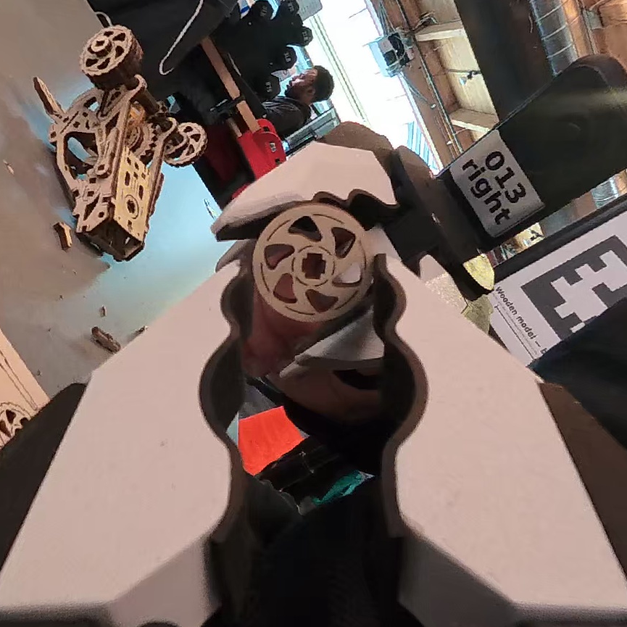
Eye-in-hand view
1. Report the depth value at the spot at pixel (x=520, y=45).
[a] 164.5 in
[b] 78.9 in
a
2. Now find how far the spot at pixel (x=325, y=586) is from the spot at pixel (x=410, y=338).
[a] 7.6 in
[b] 12.8 in
[c] 21.8 in
a
3. Please compute the straight-line distance between the spot at pixel (x=356, y=281) and the spot at pixel (x=520, y=45).
[a] 184.0 in
[b] 121.4 in
a
4. Estimate depth: the spot at pixel (x=567, y=210).
[a] 362.8 in
[b] 183.1 in
[c] 718.9 in
b
5. Estimate, in the real 3D scene, the distance from the spot at pixel (x=272, y=538) to the spot at pixel (x=522, y=62).
[a] 181.7 in
[b] 300.1 in
a
6. What's the depth to the spot at pixel (x=356, y=281)?
[a] 6.1 in
[b] 12.7 in
[c] 2.9 in
a
7. does the camera sit more than 30 in from the spot at pixel (x=272, y=538)
[a] No
[b] Yes
a
